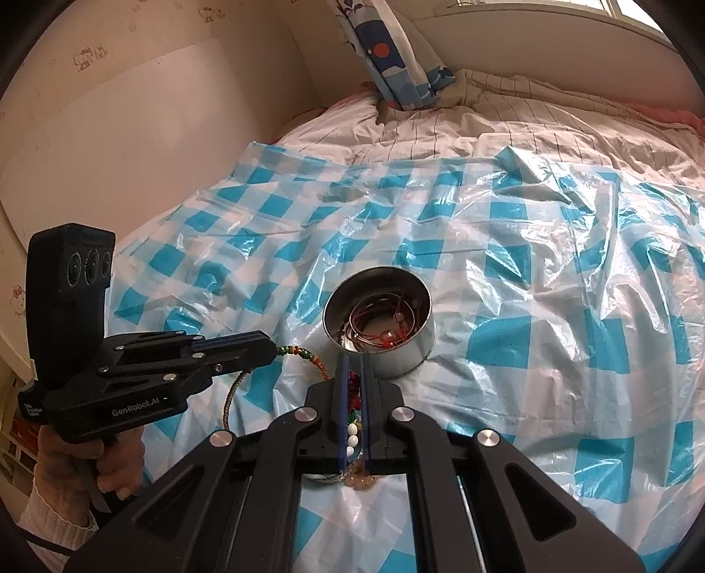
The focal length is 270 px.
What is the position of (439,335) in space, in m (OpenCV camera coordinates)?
(0.080, 0.038, 0.245)

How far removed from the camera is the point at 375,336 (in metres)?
0.256

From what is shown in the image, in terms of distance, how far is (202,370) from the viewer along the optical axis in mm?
123

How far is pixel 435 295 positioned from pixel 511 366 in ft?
0.374

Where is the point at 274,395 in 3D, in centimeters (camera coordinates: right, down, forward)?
(-7.5, 9.4, 23.6)

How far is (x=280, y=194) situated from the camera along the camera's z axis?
1.772 feet

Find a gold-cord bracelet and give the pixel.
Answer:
(304, 355)

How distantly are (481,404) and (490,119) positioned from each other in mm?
827

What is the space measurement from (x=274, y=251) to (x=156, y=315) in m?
0.228

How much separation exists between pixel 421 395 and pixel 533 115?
0.797 meters

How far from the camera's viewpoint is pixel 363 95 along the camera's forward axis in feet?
2.441

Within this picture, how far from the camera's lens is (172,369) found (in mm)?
112

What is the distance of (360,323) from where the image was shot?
0.272m

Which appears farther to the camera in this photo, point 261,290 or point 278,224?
point 278,224

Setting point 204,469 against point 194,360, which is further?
point 194,360

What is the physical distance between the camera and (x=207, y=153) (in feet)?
2.337

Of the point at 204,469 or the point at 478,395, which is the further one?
the point at 478,395

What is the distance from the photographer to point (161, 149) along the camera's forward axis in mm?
582
